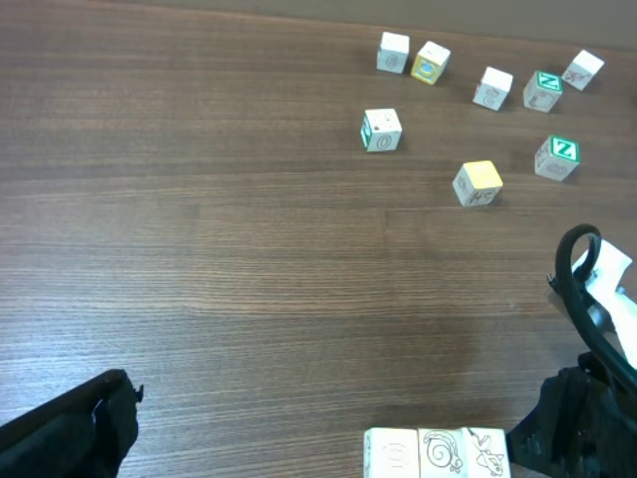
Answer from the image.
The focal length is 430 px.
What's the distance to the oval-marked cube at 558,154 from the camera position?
0.423 meters
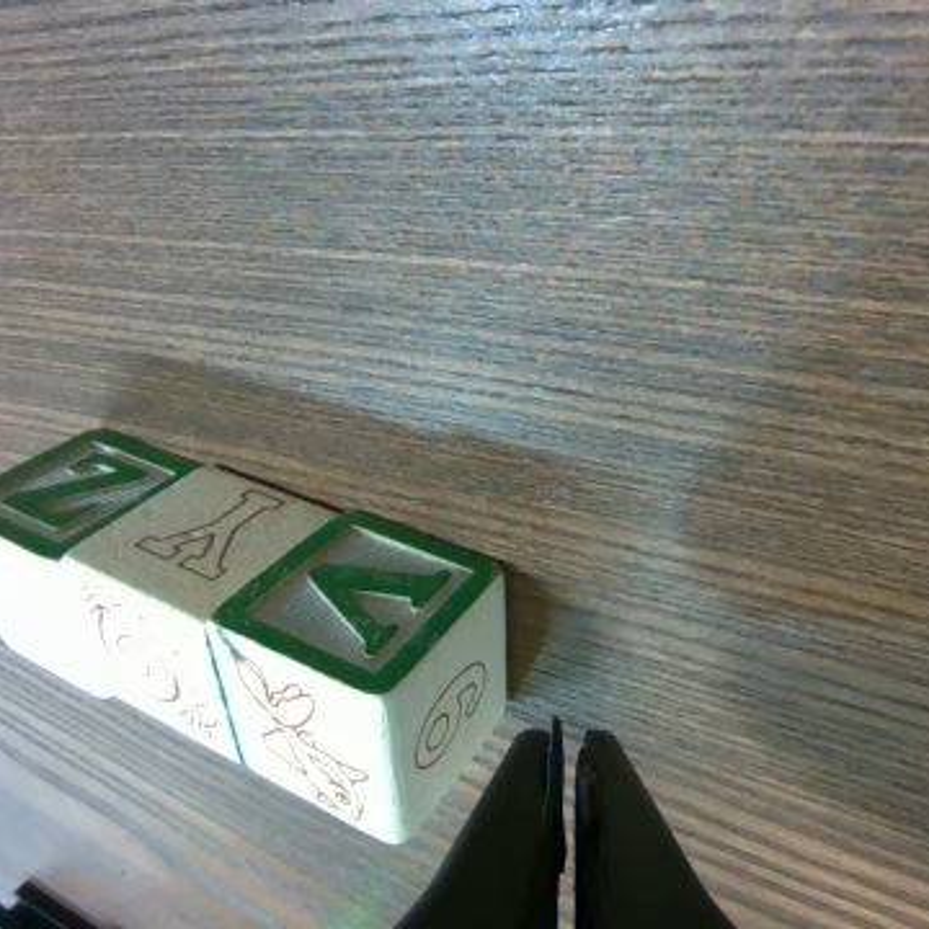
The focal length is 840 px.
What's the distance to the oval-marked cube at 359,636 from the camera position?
0.106 meters
